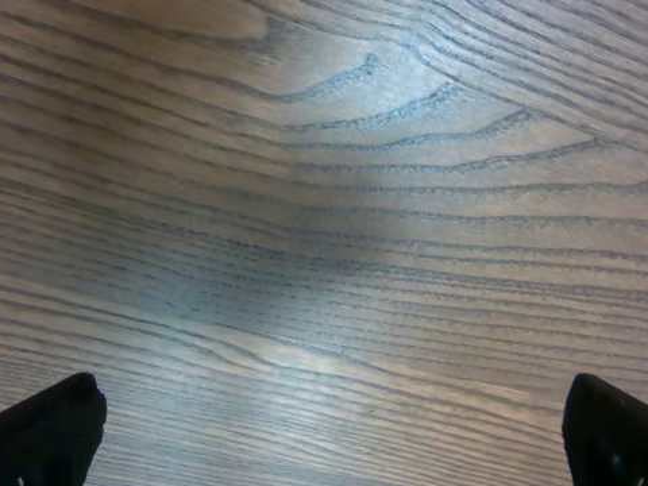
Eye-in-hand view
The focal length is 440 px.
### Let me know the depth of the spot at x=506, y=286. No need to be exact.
0.19 m

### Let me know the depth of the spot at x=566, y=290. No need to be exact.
0.20 m

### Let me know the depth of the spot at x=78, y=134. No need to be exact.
0.15 m

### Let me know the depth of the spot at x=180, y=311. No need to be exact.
0.18 m

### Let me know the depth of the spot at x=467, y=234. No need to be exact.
0.18 m

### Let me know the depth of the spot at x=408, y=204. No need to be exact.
0.17 m

